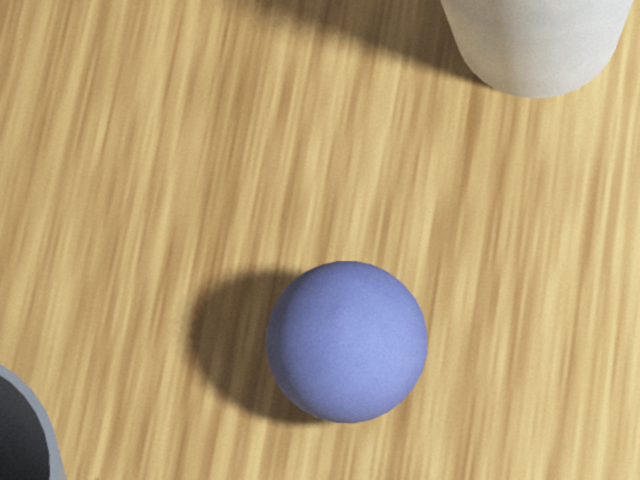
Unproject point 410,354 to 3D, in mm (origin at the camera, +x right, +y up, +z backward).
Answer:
(31, -39, -752)

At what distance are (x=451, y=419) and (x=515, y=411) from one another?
2.3 centimetres

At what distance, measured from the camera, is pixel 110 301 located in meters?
0.815

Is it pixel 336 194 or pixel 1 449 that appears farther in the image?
pixel 336 194

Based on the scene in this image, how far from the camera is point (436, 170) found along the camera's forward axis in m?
0.824

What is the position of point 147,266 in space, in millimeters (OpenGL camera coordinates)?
(-64, -10, -819)

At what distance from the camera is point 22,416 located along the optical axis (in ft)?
2.320

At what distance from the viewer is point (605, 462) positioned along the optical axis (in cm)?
77.3

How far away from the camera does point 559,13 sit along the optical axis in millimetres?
750

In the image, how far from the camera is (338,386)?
29.33 inches

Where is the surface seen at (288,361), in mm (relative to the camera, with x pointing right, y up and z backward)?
(-11, -41, -750)

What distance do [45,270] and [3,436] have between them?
0.101 m

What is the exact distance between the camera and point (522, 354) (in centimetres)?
79.2

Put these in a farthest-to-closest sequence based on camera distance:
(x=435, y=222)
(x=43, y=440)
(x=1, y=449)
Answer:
(x=435, y=222) → (x=1, y=449) → (x=43, y=440)

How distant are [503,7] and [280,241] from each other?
0.131 meters

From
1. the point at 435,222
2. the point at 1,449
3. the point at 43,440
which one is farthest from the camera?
the point at 435,222

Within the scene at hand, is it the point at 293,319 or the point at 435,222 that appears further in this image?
the point at 435,222

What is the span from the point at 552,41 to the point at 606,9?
0.075 feet

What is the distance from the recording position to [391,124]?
2.734ft

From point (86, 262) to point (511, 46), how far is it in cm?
17.8

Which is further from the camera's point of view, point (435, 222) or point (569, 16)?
point (435, 222)

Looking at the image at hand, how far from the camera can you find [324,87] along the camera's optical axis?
33.15 inches

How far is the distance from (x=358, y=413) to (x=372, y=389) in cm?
1.2
